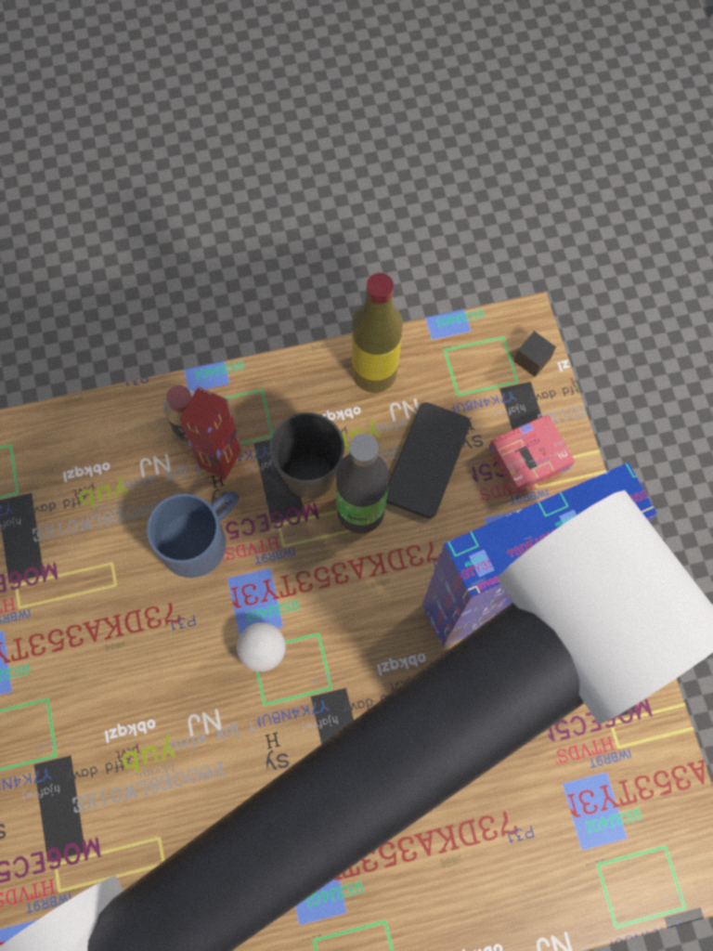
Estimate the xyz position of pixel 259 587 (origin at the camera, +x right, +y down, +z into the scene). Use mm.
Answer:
(-118, 136, 1242)

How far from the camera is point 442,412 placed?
4.292 ft

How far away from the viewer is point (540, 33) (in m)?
2.431

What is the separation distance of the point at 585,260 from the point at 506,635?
5.976 ft

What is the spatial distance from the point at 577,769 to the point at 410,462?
1.367 ft

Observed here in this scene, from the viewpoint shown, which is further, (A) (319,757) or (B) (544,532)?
(B) (544,532)

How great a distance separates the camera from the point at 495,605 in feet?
3.526

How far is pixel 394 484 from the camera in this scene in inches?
50.27

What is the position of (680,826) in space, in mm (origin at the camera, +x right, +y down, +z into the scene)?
(369, 399, 1160)

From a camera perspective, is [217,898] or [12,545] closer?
[217,898]

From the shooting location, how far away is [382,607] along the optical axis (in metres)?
1.236

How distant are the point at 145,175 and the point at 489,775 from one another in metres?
1.640

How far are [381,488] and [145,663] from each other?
357 millimetres

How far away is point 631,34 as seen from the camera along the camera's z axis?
2433 mm

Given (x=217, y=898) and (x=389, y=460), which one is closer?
(x=217, y=898)

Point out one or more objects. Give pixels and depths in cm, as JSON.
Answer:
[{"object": "bottle", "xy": [376, 337], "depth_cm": 118.3}, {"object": "mug", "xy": [189, 533], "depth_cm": 125.8}]

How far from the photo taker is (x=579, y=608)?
530mm

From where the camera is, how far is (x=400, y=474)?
4.204 feet
